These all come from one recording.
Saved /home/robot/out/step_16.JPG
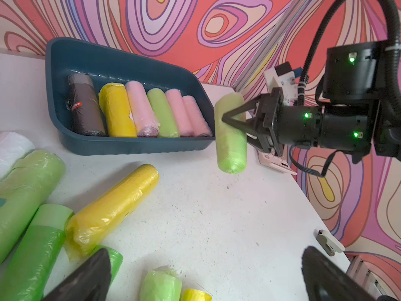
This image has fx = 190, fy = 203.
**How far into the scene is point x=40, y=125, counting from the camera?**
Around 345 millimetres.

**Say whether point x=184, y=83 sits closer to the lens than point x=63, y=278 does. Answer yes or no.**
No.

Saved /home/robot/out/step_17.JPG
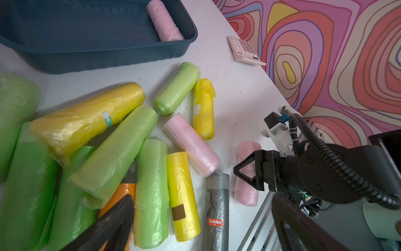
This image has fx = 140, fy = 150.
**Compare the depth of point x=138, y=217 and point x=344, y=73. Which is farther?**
Point x=344, y=73 is further.

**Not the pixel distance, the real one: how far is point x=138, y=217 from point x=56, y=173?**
My estimate is 127 millimetres.

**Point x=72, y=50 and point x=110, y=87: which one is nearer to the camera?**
Looks like point x=72, y=50.

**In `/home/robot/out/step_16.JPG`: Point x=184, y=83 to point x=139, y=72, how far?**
Just about 133 millimetres.

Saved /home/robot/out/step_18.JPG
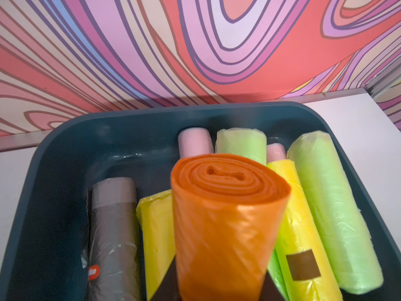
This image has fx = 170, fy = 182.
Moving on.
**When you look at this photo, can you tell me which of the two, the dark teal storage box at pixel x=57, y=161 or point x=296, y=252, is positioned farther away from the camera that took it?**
The dark teal storage box at pixel x=57, y=161 is farther.

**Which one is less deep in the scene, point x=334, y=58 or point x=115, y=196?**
Point x=115, y=196 is closest.

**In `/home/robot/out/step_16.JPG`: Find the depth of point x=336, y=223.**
It's 646 millimetres away.

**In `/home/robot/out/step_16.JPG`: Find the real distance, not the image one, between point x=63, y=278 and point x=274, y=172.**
approx 574 millimetres

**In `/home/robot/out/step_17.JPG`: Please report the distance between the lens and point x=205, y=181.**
Somewhere near 306 millimetres.

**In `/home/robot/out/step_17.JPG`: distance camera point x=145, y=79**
The camera is 332 millimetres from point x=145, y=79.

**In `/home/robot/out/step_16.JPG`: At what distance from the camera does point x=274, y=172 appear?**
Estimated at 635 millimetres.

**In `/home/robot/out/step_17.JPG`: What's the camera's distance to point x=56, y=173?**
Looks like 193 millimetres.

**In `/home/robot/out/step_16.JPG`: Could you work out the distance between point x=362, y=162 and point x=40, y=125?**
About 797 millimetres.

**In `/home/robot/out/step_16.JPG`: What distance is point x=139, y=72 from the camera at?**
The depth is 506 millimetres.

